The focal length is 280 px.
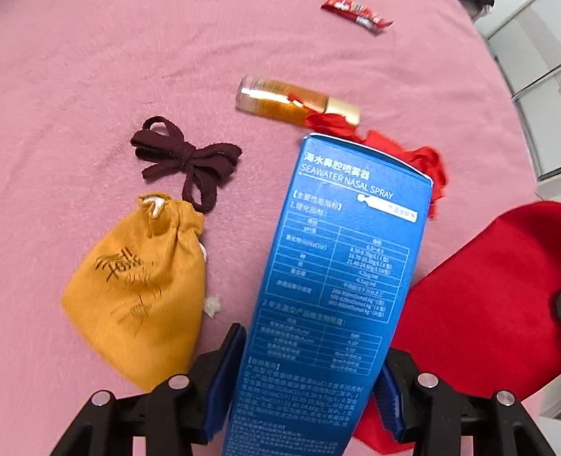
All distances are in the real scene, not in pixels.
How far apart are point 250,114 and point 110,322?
0.712ft

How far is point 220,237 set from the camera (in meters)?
0.219

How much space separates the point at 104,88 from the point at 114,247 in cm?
19.5

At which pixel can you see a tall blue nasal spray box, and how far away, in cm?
(338,302), 7.5 cm

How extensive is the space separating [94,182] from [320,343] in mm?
240

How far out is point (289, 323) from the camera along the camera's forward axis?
7.4 centimetres

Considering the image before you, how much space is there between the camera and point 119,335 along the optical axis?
0.526ft

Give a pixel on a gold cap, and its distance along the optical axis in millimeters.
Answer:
(343, 111), 245 millimeters

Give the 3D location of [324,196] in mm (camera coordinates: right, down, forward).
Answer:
(12, -9, 76)

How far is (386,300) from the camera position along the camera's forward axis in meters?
0.075

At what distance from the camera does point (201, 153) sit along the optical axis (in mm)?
216

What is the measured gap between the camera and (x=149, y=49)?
25.6cm

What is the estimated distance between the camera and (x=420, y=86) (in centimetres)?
31.7

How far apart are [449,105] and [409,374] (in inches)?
15.60

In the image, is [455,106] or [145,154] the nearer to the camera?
[145,154]

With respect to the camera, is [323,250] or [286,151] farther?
[286,151]

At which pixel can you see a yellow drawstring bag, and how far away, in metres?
[140,293], 0.169 metres

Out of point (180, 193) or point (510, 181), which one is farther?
point (510, 181)

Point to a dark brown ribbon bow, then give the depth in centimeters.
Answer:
[187, 162], 21.7 centimeters

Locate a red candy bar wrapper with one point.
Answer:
[356,11]

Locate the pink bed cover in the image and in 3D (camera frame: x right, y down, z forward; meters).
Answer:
[122, 72], at (-0.183, -0.182, 0.242)

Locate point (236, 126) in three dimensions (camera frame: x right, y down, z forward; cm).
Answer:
(-4.2, -9.6, 24.7)

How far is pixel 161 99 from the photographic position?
0.242 m
